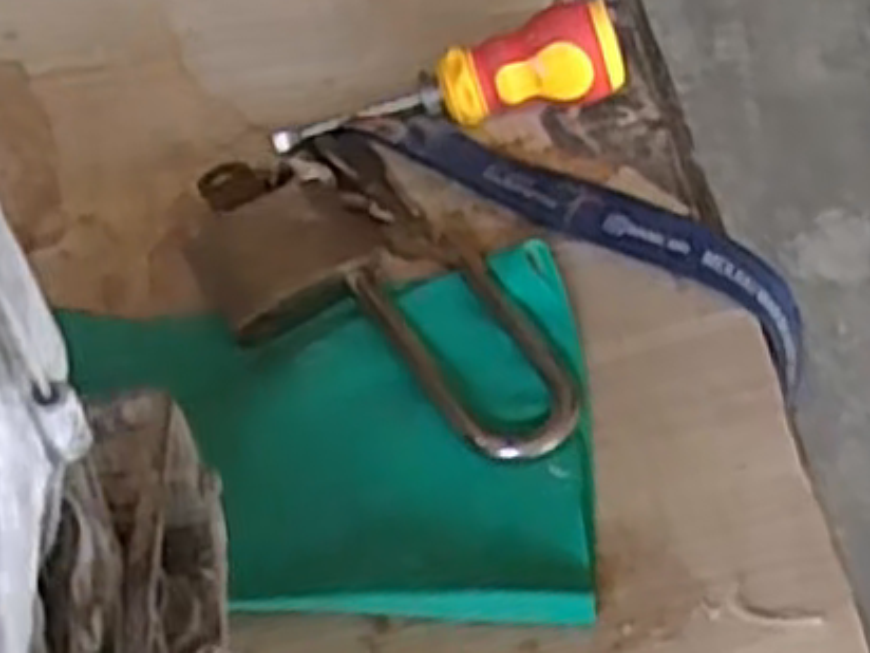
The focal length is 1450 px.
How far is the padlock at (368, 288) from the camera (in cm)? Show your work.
Edge pixels: (224, 162), (535, 459)
Actual size ≈ 13.5 cm
Size in pixels = √((535 - 224)² + (459 - 162)²) = 430 px
Distance = focal length × actual size / size in pixels = 1450 × 13.5 / 430 = 45.5 cm
